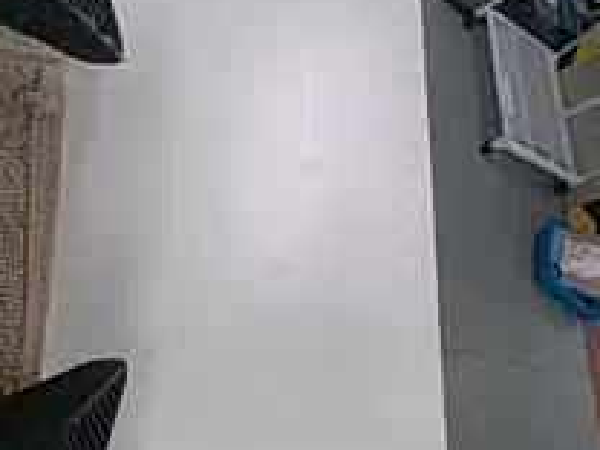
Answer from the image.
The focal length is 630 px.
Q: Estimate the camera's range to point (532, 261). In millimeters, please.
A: about 1844 millimeters
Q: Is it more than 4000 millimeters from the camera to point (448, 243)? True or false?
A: false
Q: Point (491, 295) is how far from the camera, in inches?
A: about 65.6 inches
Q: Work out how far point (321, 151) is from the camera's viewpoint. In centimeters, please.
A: about 31.0 centimeters
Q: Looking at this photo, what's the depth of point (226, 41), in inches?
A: about 11.7 inches
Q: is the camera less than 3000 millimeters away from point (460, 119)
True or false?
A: true
